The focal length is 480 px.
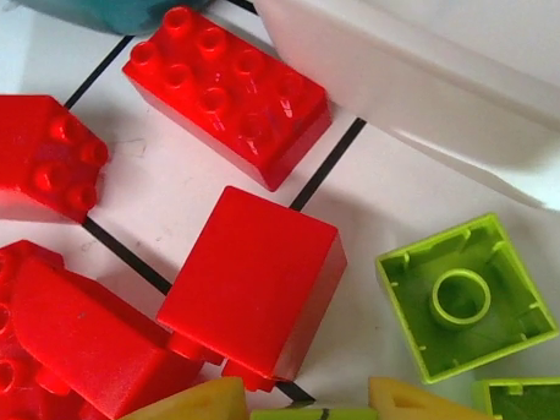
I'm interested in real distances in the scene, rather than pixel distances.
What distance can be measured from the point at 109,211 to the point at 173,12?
69 millimetres

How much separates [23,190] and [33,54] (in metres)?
0.09

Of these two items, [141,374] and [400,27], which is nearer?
[400,27]

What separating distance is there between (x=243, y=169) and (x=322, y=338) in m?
0.06

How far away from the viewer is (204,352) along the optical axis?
118 mm

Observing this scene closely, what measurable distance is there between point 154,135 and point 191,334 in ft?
0.28

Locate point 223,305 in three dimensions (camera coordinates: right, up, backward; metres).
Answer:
(-0.013, -0.022, -0.113)

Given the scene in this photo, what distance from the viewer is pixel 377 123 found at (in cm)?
15.0

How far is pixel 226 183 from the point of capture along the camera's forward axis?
160mm

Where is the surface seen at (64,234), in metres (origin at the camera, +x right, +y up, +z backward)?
(-0.074, -0.008, -0.167)

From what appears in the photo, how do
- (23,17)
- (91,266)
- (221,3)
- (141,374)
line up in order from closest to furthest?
(141,374) → (91,266) → (221,3) → (23,17)

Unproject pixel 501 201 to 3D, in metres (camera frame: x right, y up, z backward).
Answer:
(0.064, 0.002, -0.138)

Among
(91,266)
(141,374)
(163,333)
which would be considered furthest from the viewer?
(91,266)

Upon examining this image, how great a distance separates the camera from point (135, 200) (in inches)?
6.52

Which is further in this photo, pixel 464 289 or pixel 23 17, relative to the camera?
pixel 23 17

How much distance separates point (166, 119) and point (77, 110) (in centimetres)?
3.8

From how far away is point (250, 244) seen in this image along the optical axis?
118 mm

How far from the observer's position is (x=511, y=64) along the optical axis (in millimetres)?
150

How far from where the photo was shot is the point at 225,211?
0.12 meters

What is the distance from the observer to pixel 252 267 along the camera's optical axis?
0.12m

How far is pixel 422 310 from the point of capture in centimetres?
12.0

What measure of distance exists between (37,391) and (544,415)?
0.410 feet

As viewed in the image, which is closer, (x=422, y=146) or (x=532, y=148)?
(x=532, y=148)
